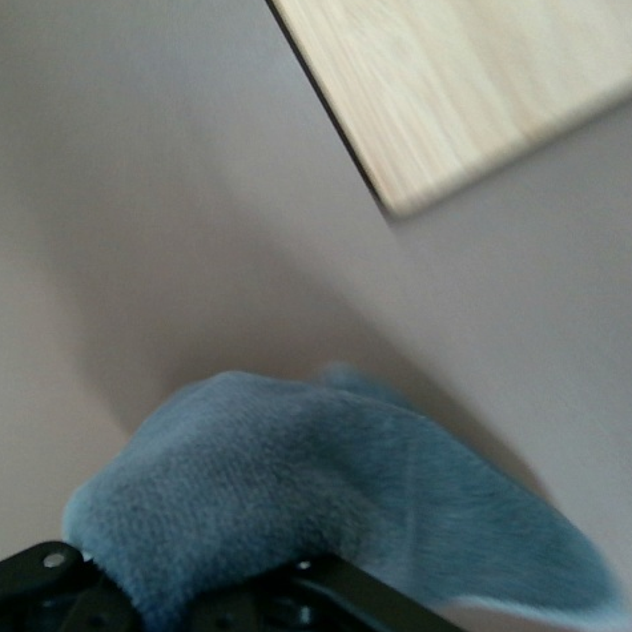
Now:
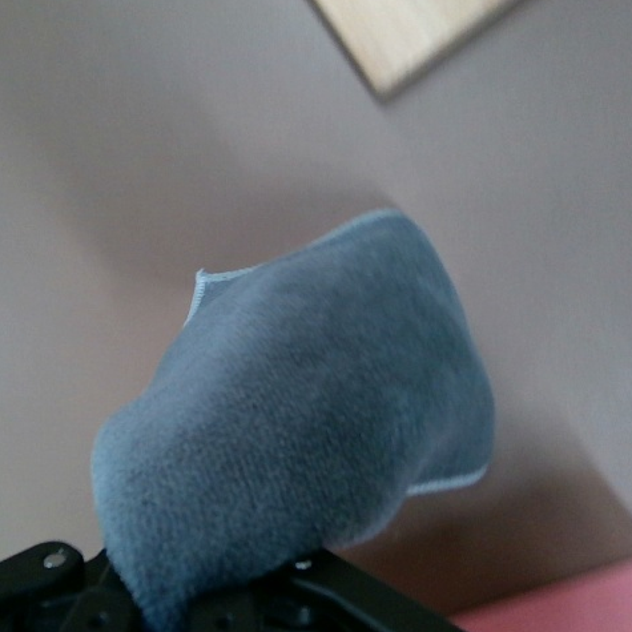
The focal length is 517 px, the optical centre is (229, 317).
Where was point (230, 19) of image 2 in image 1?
[226, 105]
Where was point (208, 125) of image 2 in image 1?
[190, 221]
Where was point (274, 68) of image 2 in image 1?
[273, 167]
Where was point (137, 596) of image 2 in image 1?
on the gripper
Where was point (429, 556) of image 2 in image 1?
out of view
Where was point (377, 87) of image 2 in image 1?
[392, 206]
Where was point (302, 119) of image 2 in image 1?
[301, 228]
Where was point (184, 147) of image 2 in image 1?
[160, 242]
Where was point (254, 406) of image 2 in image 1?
moved
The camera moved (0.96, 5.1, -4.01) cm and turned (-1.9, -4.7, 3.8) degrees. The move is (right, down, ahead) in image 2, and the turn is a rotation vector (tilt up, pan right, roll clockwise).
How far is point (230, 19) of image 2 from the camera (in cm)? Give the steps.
In image 1: (226, 105)
Lens distortion: small
Corrected for the turn = (226, 105) rotated by (1.9, 4.7, -3.8) degrees = (254, 84)
Shift in y = 84 - 19 = 65 px
Pixels from centre = 84 - 317 = -233 px
Depth = (focal length · move down - pixels from centre · move ahead) / shift = (517 · 5.1 - (-233) · (-4.01)) / 65 = (2636.7 - 934.33) / 65 = 1702.37 / 65 = 26.2 cm
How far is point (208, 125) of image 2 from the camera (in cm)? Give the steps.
In image 1: (190, 221)
Lens distortion: small
Corrected for the turn = (190, 221) rotated by (1.9, 4.7, -3.8) degrees = (225, 205)
Shift in y = 205 - 125 = 80 px
Pixels from centre = 205 - 317 = -112 px
Depth = (focal length · move down - pixels from centre · move ahead) / shift = (517 · 5.1 - (-112) · (-4.01)) / 80 = (2636.7 - 449.12) / 80 = 2187.58 / 80 = 27.3 cm
